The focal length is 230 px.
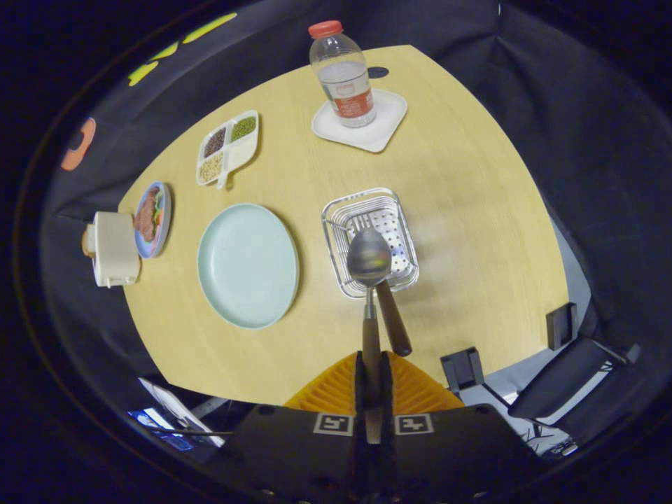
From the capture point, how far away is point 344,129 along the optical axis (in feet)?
1.00

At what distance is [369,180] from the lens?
0.963 feet

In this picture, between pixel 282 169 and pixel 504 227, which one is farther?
pixel 282 169

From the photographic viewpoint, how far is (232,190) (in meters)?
0.36

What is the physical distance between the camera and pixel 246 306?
0.34 meters

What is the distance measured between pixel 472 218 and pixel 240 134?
0.44 metres

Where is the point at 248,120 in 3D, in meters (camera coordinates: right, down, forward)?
(-0.196, -0.302, 0.355)

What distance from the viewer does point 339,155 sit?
12.16 inches

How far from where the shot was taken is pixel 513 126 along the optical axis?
499mm

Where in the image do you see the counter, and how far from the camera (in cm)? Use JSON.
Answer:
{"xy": [472, 231], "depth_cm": 24.9}

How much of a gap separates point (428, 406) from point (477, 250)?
0.800 feet

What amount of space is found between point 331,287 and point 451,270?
16.1cm

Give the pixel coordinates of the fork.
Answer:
(383,289)

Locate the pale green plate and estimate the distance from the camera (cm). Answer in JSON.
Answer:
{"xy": [248, 265], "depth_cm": 33.8}

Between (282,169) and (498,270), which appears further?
(282,169)

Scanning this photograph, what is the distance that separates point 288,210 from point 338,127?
17.1 centimetres

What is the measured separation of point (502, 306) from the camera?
0.23 metres

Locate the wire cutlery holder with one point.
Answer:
(400, 250)

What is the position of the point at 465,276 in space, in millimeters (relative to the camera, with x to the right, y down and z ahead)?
(162, 36, 249)

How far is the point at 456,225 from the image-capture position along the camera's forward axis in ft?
0.84

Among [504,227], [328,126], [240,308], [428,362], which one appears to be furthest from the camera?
[240,308]
